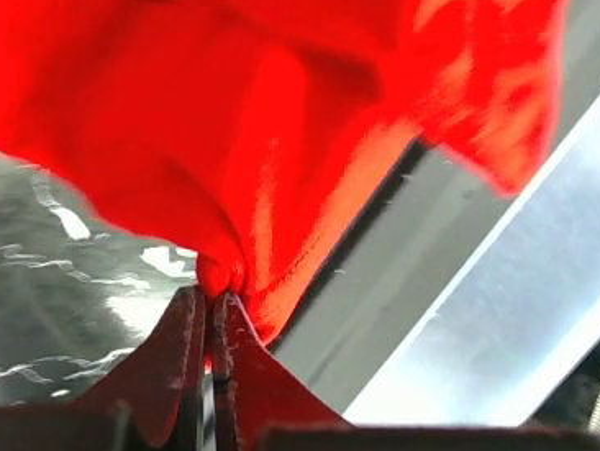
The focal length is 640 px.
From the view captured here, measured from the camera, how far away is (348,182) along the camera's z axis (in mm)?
140

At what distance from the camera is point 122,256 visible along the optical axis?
250mm

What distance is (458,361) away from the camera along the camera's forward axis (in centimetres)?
55.2

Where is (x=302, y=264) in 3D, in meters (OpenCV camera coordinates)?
(0.000, 0.009, 0.143)

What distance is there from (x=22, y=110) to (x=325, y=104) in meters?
0.094

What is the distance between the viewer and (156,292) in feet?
0.902

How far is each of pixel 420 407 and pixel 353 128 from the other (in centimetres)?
46.8

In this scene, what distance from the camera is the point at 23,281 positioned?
22.6cm

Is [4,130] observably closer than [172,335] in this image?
No

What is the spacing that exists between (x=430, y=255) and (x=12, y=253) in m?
0.262

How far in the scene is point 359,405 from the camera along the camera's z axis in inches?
18.76

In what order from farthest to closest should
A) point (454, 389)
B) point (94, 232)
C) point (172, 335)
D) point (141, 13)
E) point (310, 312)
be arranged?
1. point (454, 389)
2. point (310, 312)
3. point (94, 232)
4. point (141, 13)
5. point (172, 335)

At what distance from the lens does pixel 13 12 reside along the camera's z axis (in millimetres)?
163

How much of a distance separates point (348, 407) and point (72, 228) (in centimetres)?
29.6

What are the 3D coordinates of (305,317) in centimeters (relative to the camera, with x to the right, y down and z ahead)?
(0.2, 5.1, 36.2)

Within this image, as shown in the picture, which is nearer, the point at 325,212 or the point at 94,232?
the point at 325,212

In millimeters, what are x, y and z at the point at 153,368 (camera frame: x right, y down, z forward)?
(-22, 21, 93)

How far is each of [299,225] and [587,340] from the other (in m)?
0.733

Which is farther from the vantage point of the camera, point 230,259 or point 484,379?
point 484,379

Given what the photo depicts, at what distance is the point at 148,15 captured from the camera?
170mm

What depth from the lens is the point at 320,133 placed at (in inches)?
5.51

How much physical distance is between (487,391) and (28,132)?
1.891 feet

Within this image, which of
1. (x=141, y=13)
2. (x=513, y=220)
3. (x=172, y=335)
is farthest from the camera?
(x=513, y=220)
